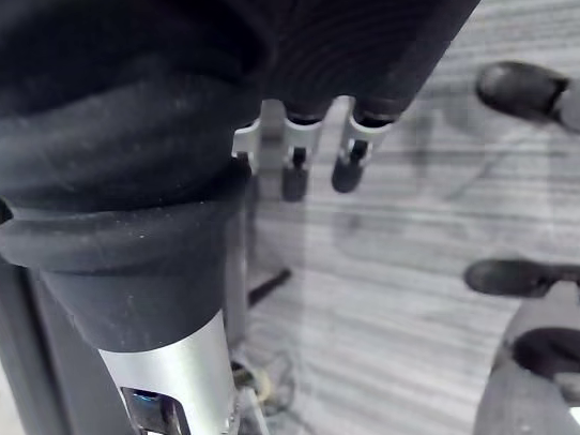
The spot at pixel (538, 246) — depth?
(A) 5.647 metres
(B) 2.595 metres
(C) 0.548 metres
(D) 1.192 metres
(C) 0.548 metres

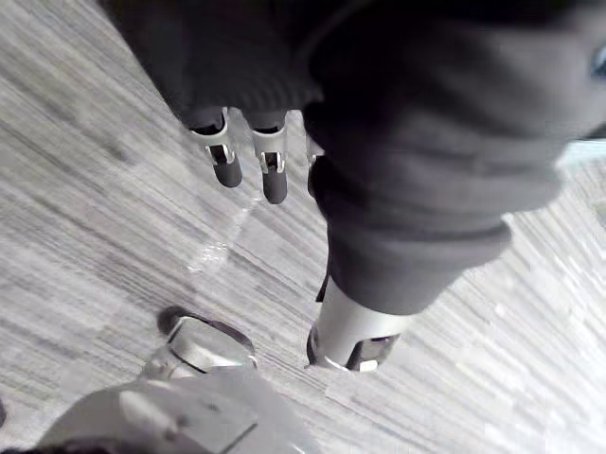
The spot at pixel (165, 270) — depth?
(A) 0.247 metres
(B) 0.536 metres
(B) 0.536 metres

